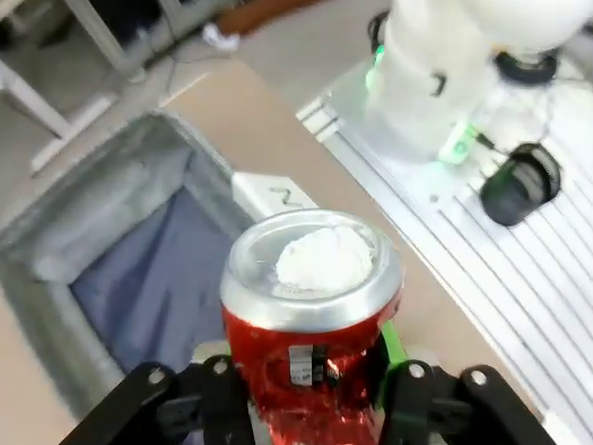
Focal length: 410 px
<question>What's the camera depth reading for the surface at 186,325?</question>
<answer>Around 0.366 m</answer>
<question>What's the camera depth reading for the surface at 120,354?</question>
<answer>Around 0.360 m</answer>
<question>What's the camera depth reading for the can near 313,323?</question>
<answer>Around 0.106 m</answer>
